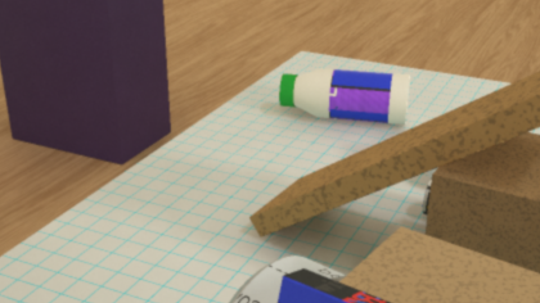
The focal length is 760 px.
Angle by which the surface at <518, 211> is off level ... 90°
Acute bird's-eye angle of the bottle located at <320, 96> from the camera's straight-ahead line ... 78°
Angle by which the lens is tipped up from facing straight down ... 65°
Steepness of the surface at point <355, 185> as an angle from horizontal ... 90°
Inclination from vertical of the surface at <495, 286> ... 90°
